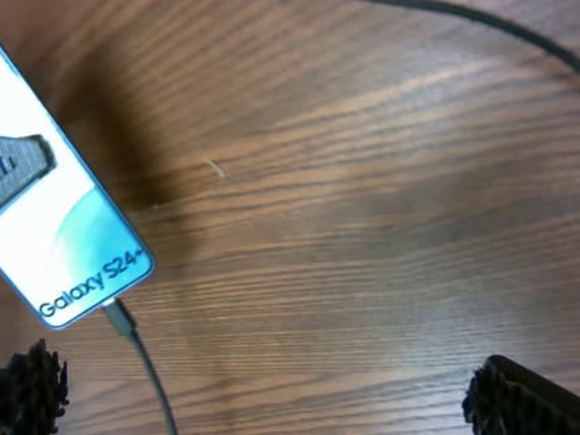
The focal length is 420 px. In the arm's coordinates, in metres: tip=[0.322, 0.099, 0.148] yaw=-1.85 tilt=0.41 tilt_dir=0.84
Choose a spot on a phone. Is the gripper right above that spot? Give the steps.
Phone: pixel (59, 242)
Spot straight below the gripper: (380, 219)
Offset right in the image ≈ -0.164 m
Offset up in the image ≈ -0.013 m
Image right, in the arm's axes = (cos(yaw), sin(yaw)) = (cos(-1.85), sin(-1.85)) = (-0.276, -0.961)
Image up, in the arm's axes = (-sin(yaw), cos(yaw)) = (0.961, -0.276)
Move = offset right × image right + offset up × image up = -0.164 × (-0.276, -0.961) + (-0.013) × (0.961, -0.276) = (0.033, 0.161) m
New position = tip + move = (0.322, 0.099) + (0.033, 0.161) = (0.355, 0.260) m
Distance to move = √(0.033² + 0.161²) = 0.164 m
Lined up (within 0.02 m)? 0.164 ≥ 0.02, so no
